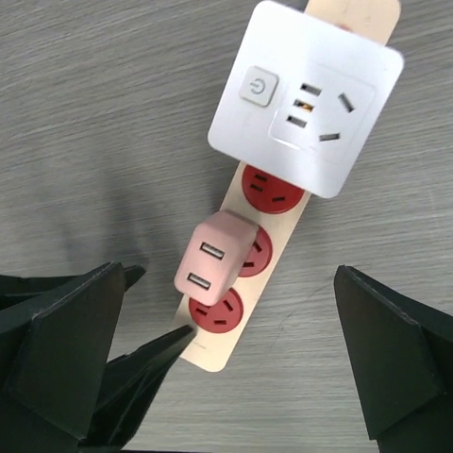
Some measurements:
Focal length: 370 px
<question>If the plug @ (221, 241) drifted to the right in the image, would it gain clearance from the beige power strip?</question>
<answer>no</answer>
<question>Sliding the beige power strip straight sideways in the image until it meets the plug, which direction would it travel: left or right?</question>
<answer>left</answer>
